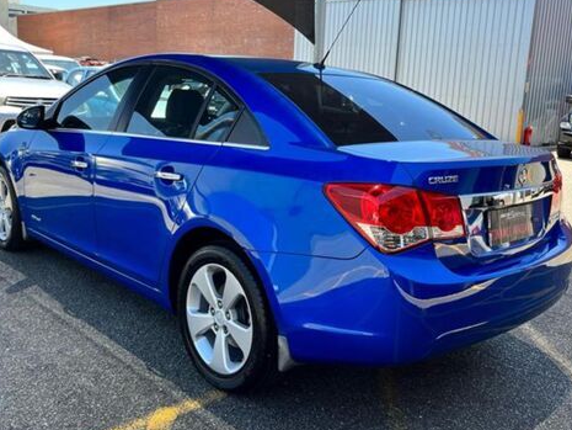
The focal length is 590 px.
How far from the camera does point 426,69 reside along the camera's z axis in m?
15.8

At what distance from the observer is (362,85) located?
11.3 feet

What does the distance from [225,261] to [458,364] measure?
1431 mm

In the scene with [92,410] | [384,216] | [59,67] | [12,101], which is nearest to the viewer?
[384,216]

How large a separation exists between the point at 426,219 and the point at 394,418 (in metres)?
0.98

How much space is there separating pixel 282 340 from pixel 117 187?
141 centimetres

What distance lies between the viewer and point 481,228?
2452 mm

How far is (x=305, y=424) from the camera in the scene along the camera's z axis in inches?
103

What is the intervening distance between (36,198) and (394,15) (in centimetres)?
1377

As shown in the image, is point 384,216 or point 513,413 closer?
point 384,216

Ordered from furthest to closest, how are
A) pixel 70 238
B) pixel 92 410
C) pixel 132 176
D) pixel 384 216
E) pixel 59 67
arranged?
pixel 59 67, pixel 70 238, pixel 132 176, pixel 92 410, pixel 384 216

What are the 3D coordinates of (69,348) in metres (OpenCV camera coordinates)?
(-1.17, 0.72, 3.25)

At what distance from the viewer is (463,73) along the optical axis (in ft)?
49.4

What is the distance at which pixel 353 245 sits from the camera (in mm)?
2270

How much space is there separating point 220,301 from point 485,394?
4.48 feet

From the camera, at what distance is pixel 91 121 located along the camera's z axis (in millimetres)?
3816

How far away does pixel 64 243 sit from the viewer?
4.00m

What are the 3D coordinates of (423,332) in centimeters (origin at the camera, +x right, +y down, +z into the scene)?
(53, 45, 229)

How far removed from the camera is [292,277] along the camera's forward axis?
243 cm

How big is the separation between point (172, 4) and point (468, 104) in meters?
21.2

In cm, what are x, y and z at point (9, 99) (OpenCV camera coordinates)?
(-402, -168, 864)

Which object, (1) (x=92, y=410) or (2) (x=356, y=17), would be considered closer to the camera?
(1) (x=92, y=410)

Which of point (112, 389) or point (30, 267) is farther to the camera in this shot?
point (30, 267)
